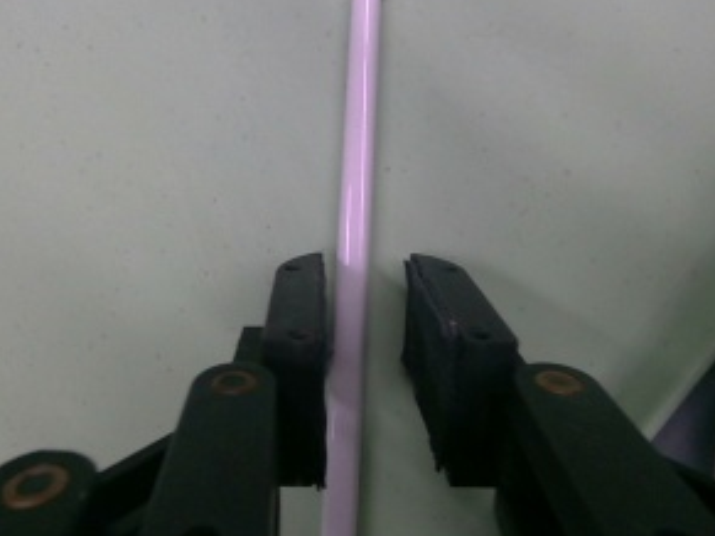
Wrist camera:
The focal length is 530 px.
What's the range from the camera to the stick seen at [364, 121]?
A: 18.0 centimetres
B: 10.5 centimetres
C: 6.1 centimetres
B
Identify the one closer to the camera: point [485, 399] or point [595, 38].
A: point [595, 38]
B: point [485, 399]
B
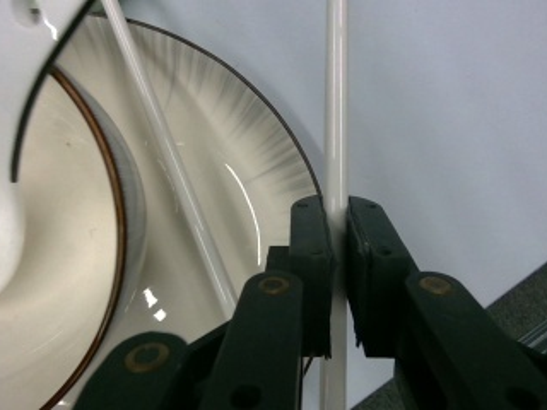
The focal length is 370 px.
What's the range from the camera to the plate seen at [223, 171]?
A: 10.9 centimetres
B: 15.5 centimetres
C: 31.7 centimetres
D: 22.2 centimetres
B
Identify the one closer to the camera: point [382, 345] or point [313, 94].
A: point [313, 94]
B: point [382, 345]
B
